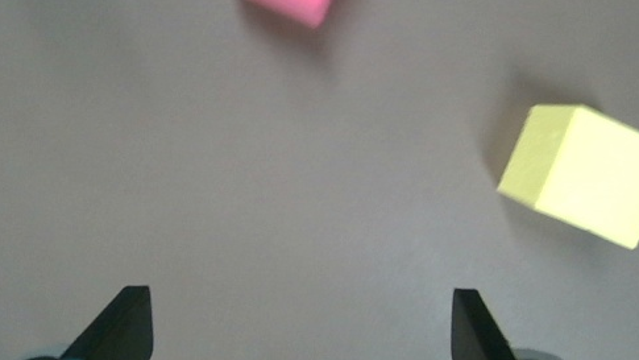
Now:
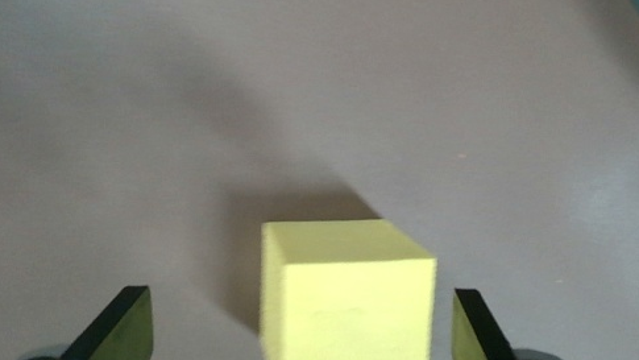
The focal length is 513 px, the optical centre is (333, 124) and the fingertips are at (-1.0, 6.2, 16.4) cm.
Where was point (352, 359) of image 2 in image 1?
[595, 195]
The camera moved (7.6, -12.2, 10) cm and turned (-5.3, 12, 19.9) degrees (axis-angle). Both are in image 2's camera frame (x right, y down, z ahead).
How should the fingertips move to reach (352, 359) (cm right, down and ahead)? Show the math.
In image 1: (595, 195)
Lens distortion: small
Corrected for the turn = (595, 195) rotated by (5.3, -12, -19.9) degrees = (472, 76)
Parallax in y = 76 - 359 = -283 px
Pixels from centre = 76 - 124 = -48 px
Depth = (focal length · move down - pixels from centre · move ahead) / parallax = (513 · (-12.2) - (-48) · 10) / (-283) = (-6258.6 - (-480)) / (-283) = -5778.6 / (-283) = 20.4 cm
Right of the camera = (x - centre x) · depth / focal length = (352 - 333) · 20.4 / 513 = 0.8 cm
Down from the camera = (y - centre y) · depth / focal length = (359 - 124) · 20.4 / 513 = 9.3 cm
From the fingertips = (right, down, depth) - fingertips = (0.8, 9.3, 20.4) - (-1.0, 6.2, 16.4) = (1.8, 3.1, 4.0) cm
Between the fingers? no
